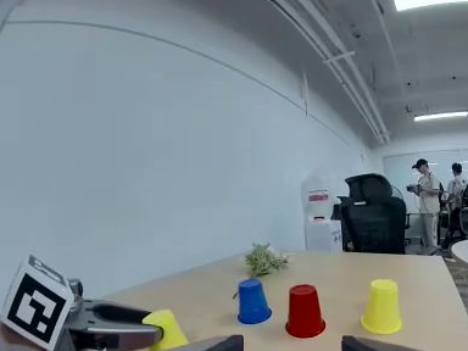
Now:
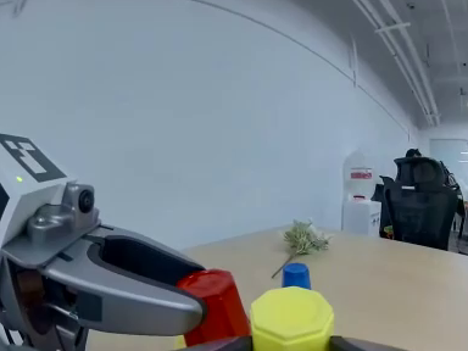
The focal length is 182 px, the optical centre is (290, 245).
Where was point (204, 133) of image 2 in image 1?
[164, 167]
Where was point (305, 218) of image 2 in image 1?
[263, 241]
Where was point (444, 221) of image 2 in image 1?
[399, 229]
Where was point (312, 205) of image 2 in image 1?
[274, 229]
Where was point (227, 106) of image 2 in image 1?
[186, 141]
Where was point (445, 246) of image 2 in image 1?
[403, 251]
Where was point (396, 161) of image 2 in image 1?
[347, 180]
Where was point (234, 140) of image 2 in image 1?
[194, 173]
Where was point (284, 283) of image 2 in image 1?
[241, 301]
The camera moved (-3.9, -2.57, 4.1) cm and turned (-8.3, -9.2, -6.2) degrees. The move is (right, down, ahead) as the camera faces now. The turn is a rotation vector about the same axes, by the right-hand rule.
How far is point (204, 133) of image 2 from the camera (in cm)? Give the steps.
Same point in image 1: (164, 167)
Lens distortion: too large to triangulate
Depth ≈ 76.8 cm
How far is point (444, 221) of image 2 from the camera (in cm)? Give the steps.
Same point in image 1: (399, 229)
Lens distortion: too large to triangulate
Depth ≈ 82.7 cm
